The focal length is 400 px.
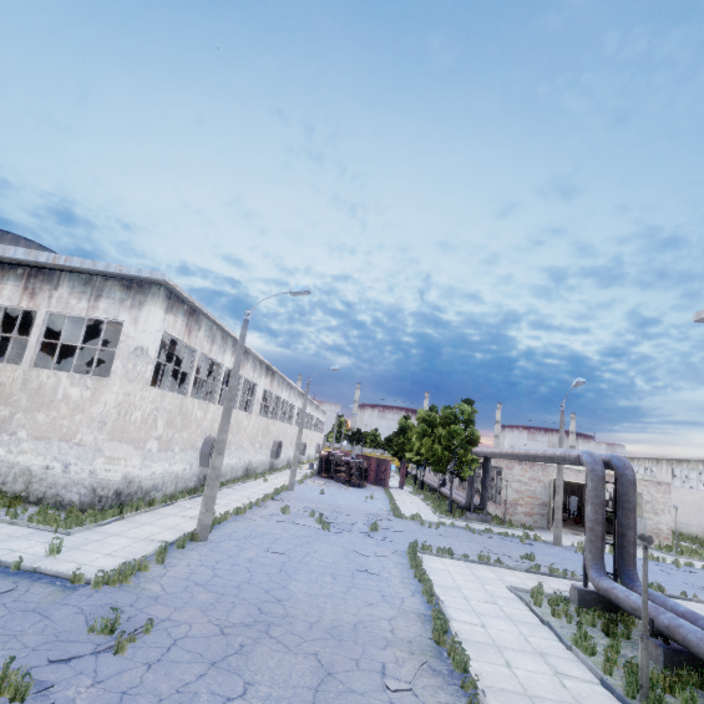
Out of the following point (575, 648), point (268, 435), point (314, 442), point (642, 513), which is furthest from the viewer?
point (314, 442)

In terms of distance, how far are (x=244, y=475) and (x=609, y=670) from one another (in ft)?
93.5

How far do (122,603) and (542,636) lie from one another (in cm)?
1075

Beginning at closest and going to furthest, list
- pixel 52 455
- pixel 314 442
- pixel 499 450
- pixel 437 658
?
1. pixel 437 658
2. pixel 52 455
3. pixel 499 450
4. pixel 314 442

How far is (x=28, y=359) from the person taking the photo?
16.9 m

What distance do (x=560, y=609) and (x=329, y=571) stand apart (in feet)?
25.2

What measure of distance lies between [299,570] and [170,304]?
1275cm

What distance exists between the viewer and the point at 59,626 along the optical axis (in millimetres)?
7472

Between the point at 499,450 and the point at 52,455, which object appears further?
the point at 499,450

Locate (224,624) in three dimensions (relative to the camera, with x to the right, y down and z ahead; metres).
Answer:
(-2.82, 6.04, 8.57)

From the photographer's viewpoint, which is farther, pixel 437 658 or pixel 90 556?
pixel 90 556

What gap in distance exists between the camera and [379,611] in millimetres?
10668

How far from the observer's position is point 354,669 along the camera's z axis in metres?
7.68

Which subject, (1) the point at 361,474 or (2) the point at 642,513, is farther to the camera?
(1) the point at 361,474

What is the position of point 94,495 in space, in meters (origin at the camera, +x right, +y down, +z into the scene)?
(-10.34, 5.77, 15.51)

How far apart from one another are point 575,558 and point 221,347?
23.7 meters

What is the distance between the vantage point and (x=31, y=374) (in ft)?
55.0

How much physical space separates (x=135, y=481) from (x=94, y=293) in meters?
8.57

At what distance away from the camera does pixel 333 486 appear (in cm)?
3817

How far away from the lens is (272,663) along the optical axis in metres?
7.43

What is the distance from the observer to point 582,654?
9.70 metres

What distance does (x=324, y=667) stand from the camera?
760 centimetres

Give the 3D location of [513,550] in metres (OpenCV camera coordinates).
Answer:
(8.73, 10.81, 21.64)
